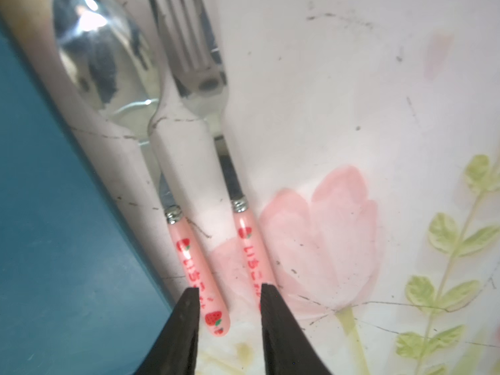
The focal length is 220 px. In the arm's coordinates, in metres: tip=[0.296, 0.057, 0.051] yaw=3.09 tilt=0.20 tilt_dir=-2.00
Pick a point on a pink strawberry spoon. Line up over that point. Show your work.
Pink strawberry spoon: at (191, 259)
Spot straight below the gripper: (223, 245)
Error right in the picture ~ -0.018 m
Error up in the picture ~ 0.000 m
Picture right, in the arm's axes = (cos(yaw), sin(yaw)) = (cos(3.09), sin(3.09)) = (-0.999, 0.052)
Picture up, in the arm's axes = (-sin(yaw), cos(yaw)) = (-0.052, -0.999)
Move = error right * picture right + error up * picture up = -0.018 * (-0.999, 0.052) + 0.000 * (-0.052, -0.999) = (0.018, -0.001) m
New position = tip + move = (0.296, 0.057) + (0.018, -0.001) = (0.314, 0.056) m
Distance to move = sqrt(0.018**2 + (-0.001)**2) = 0.018 m
Already lined up (within 0.02 m)? 0.018 < 0.02, so yes
